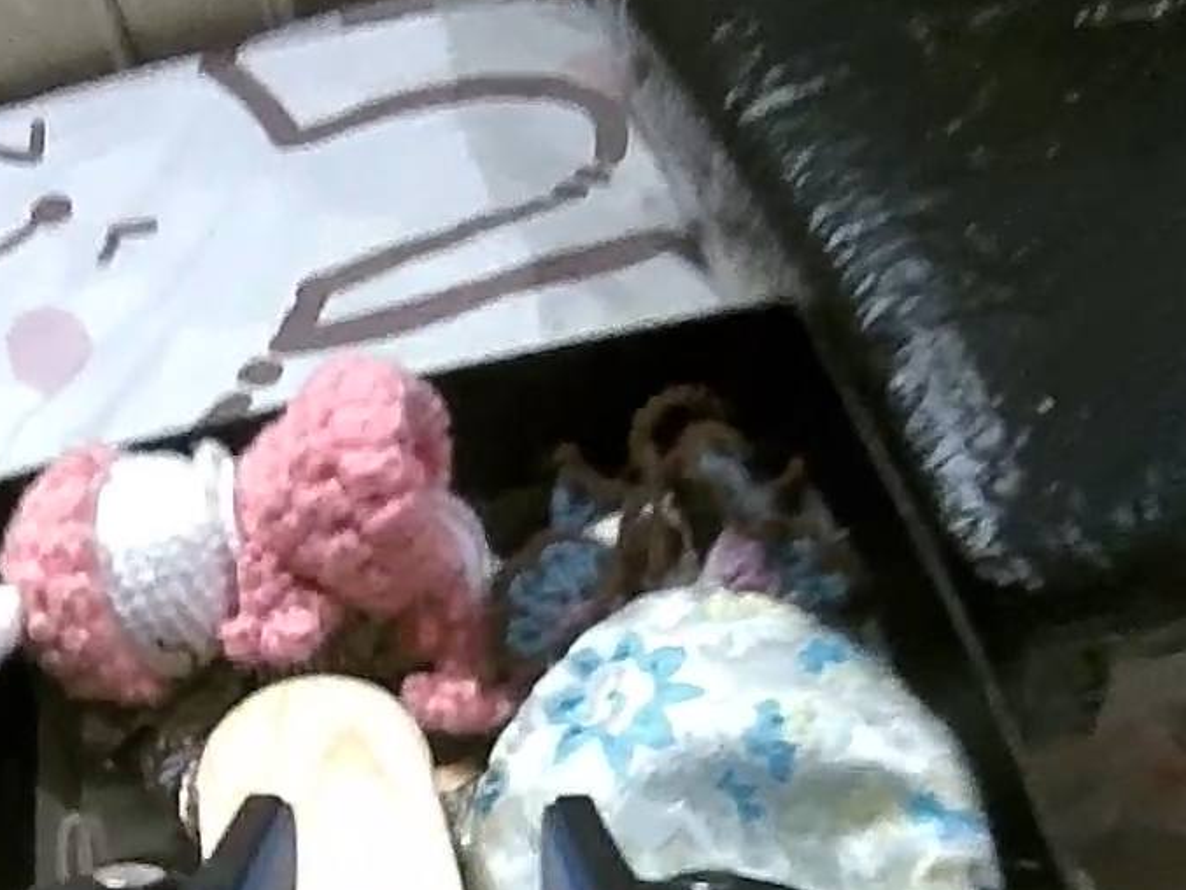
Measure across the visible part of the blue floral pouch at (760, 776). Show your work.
Actual size ≈ 8.6 cm
Edge pixels: (469, 889), (930, 711)
Size in pixels = √((930 − 469)² + (889 − 711)²) = 494 px
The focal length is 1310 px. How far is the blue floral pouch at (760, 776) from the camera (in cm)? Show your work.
Depth = focal length × actual size / size in pixels = 1310 × 8.6 / 494 = 22.8 cm
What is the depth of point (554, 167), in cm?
43.4
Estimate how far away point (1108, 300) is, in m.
0.25
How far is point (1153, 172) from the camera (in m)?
0.27
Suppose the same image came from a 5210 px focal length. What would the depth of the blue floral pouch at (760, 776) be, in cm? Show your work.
Depth = focal length × actual size / size in pixels = 5210 × 8.6 / 494 = 90.7 cm
